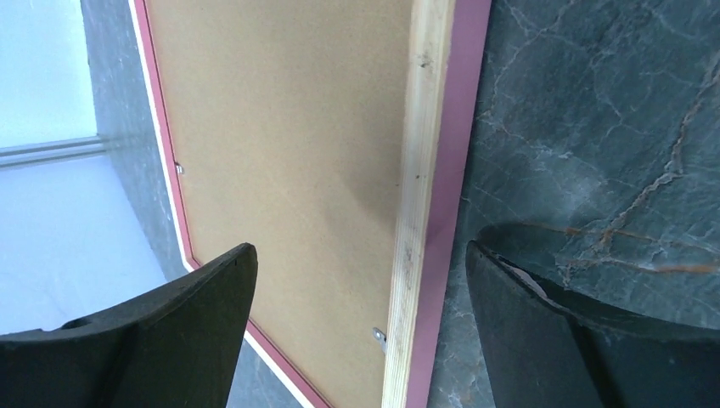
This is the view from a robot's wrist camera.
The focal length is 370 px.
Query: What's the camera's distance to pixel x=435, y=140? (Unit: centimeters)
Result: Pixel x=435, y=140 appears at a camera distance of 13.3 cm.
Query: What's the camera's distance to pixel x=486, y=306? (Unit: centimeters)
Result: Pixel x=486, y=306 appears at a camera distance of 12.4 cm.
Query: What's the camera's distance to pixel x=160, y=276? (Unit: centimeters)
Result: Pixel x=160, y=276 appears at a camera distance of 69.7 cm.
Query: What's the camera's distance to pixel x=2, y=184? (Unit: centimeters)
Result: Pixel x=2, y=184 appears at a camera distance of 66.4 cm.
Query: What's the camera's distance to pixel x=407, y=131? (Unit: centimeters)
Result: Pixel x=407, y=131 appears at a camera distance of 14.5 cm.
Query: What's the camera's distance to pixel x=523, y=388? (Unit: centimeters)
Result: Pixel x=523, y=388 appears at a camera distance of 9.5 cm.
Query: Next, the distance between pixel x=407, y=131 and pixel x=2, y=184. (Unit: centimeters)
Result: As the crow flies, pixel x=407, y=131 to pixel x=2, y=184 is 85.4 cm.
